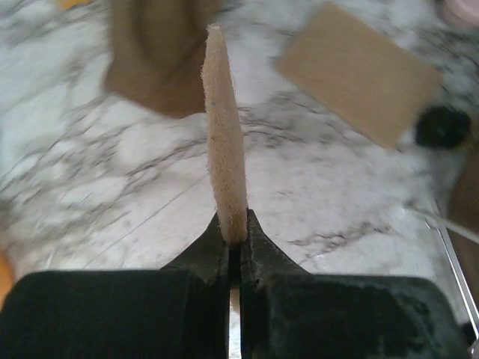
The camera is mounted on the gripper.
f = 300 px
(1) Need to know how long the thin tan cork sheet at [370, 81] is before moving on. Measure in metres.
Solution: 0.151 metres
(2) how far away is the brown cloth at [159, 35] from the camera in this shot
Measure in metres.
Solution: 0.254 metres
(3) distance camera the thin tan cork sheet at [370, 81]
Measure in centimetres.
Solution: 30.8 centimetres
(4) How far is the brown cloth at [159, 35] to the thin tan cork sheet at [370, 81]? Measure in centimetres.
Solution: 21.6 centimetres
